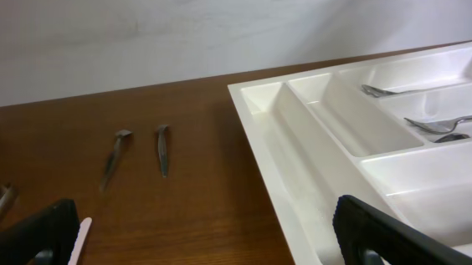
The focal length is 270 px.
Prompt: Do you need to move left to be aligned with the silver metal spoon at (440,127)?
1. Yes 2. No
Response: 2

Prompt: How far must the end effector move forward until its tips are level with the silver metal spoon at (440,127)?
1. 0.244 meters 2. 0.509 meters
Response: 1

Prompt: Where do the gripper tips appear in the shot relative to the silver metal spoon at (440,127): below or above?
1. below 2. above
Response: 1

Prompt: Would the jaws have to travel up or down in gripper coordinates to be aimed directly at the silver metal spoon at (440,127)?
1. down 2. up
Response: 1

